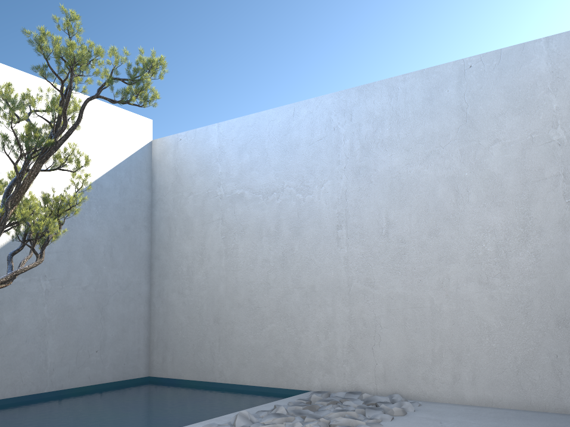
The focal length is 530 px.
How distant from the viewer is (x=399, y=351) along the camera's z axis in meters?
4.30

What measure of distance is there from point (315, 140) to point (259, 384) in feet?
7.90

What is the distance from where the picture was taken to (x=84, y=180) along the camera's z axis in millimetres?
3649

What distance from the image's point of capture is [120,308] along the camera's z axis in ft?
18.6

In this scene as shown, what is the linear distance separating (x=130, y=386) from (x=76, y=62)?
3590 millimetres

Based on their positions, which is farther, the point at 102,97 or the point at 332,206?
the point at 332,206

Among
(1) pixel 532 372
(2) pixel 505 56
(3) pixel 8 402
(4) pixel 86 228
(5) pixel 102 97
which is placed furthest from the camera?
(4) pixel 86 228

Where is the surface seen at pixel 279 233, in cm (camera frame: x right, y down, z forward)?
(-6, 20, 514)

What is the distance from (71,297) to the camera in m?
5.18

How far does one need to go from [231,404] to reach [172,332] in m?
1.61

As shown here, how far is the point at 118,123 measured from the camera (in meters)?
5.95

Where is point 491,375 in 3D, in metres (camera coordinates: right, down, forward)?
(1.55, 1.22, 3.88)

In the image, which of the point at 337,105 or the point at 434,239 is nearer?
the point at 434,239

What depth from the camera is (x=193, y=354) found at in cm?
554

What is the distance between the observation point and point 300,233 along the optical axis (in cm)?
500

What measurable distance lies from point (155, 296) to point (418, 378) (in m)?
3.15

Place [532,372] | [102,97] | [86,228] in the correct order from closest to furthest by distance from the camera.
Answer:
[102,97], [532,372], [86,228]

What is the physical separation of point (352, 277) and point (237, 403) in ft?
4.84

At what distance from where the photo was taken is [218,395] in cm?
480

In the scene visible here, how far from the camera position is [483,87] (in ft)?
13.9

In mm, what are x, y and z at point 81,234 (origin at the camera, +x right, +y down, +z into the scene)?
(-2071, 213, 5369)

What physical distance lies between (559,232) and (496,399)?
1314mm

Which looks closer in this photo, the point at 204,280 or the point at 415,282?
the point at 415,282
